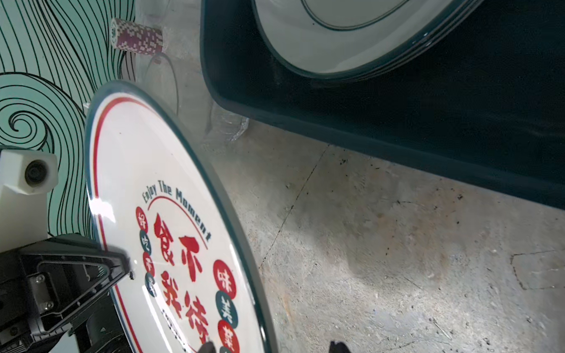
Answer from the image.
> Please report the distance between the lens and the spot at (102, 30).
55.4 cm.
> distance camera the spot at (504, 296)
16.7 cm.
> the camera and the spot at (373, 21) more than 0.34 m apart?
No.
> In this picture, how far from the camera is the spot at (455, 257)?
18.4 cm.
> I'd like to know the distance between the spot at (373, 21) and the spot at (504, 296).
17.1 cm.
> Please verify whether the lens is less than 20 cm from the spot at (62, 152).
No.
